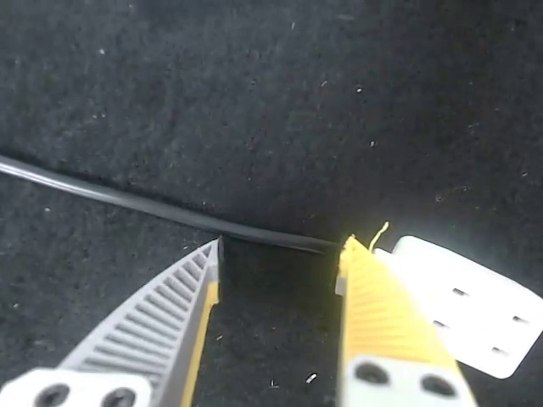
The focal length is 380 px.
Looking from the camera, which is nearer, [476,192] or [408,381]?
[408,381]

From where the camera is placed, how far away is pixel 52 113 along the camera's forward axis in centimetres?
11.2

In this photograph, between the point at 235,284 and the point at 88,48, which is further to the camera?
the point at 235,284

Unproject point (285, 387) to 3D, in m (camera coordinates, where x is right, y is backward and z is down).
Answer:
(0.009, -0.143, 0.070)

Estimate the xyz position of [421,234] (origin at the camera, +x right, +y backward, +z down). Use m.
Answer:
(0.056, -0.135, 0.013)

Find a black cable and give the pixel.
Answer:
[127,199]

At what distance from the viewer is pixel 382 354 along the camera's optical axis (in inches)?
3.16

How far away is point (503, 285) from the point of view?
0.391ft

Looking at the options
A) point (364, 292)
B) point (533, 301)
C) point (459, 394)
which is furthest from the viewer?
point (533, 301)

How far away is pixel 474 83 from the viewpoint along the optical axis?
0.412 feet

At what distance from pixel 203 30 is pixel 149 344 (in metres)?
0.085

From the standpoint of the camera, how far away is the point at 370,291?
0.100 m

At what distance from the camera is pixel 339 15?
4.57 inches

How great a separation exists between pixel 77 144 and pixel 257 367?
97 mm

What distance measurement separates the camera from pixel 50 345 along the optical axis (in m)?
0.128

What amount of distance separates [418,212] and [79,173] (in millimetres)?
111

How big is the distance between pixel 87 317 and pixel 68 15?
0.092 metres

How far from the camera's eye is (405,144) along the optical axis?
0.127 m

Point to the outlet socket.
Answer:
(461,309)
